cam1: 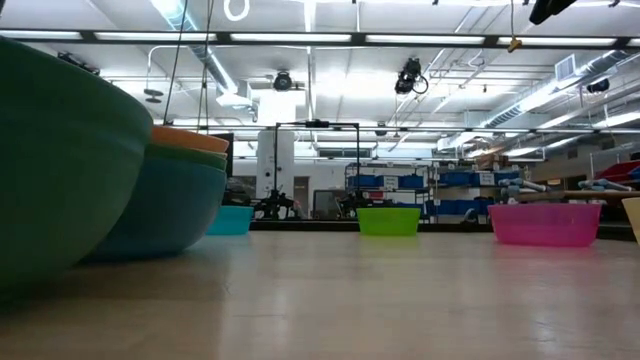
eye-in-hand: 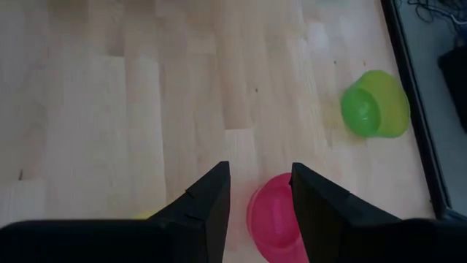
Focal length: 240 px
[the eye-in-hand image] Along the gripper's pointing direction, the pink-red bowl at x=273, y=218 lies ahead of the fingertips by 7.0 inches.
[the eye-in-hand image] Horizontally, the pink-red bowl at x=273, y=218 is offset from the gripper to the right.
